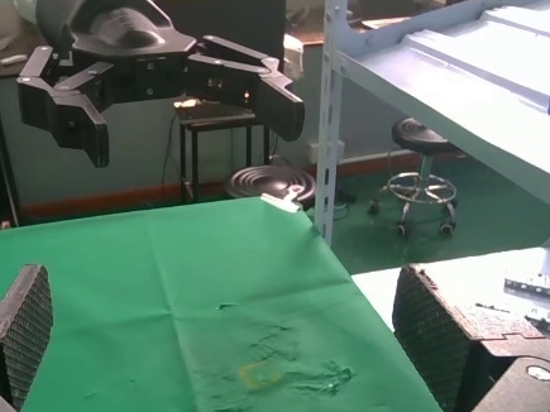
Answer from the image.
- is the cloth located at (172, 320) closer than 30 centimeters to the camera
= No.
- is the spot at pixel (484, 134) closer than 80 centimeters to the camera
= Yes.
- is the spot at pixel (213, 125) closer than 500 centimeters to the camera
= Yes.
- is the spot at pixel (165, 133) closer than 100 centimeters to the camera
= No.
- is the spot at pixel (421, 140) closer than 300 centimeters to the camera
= Yes.
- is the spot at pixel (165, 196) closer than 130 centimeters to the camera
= No.
